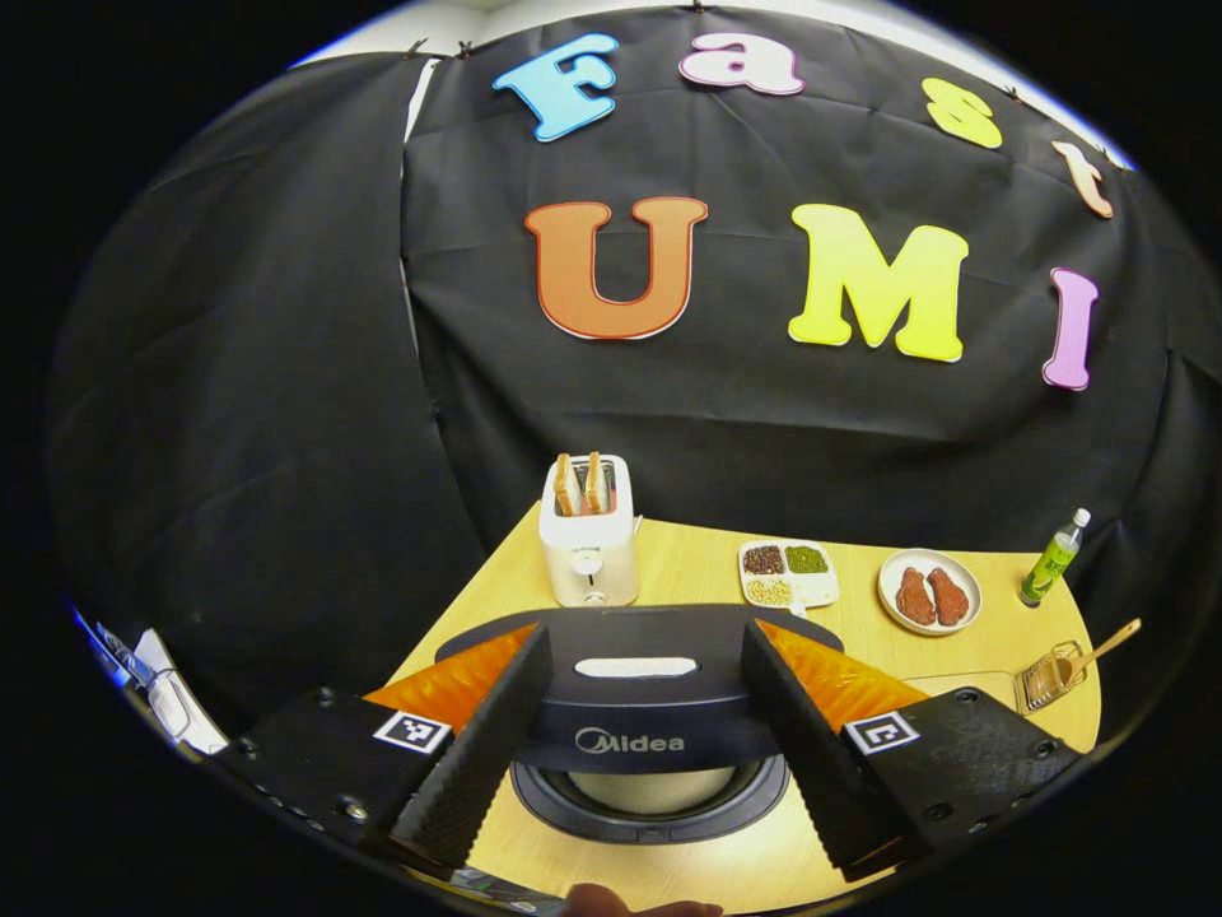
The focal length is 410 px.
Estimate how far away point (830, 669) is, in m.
0.105
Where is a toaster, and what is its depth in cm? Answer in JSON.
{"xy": [588, 536], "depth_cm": 45.2}
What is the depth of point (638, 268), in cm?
62.4
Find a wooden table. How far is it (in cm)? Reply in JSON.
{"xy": [702, 561], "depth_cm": 63.1}
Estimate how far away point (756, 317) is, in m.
0.634
